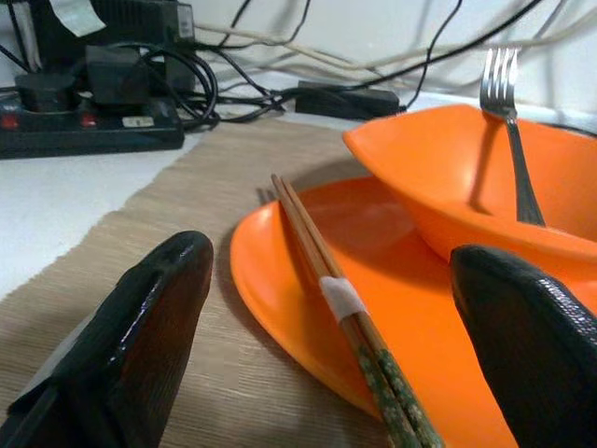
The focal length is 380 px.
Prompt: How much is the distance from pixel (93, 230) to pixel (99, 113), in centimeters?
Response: About 15.9 cm

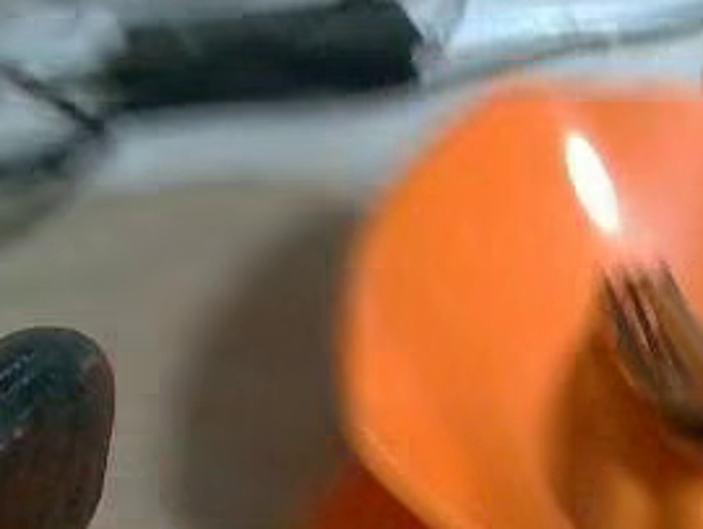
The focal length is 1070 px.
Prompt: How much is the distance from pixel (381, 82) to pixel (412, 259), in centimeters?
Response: About 24.1 cm

